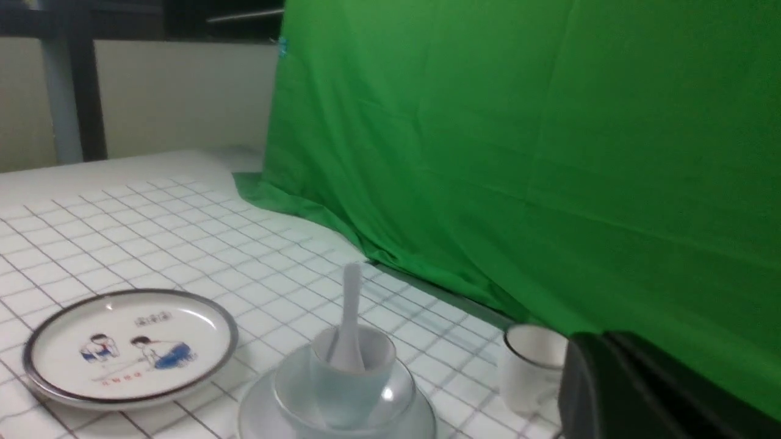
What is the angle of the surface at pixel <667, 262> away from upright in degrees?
~0°
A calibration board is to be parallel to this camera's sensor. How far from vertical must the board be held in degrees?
~22°
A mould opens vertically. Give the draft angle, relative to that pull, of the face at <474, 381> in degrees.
~90°
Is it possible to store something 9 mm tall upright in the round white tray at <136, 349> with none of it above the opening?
yes
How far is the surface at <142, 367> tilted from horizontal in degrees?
~1°
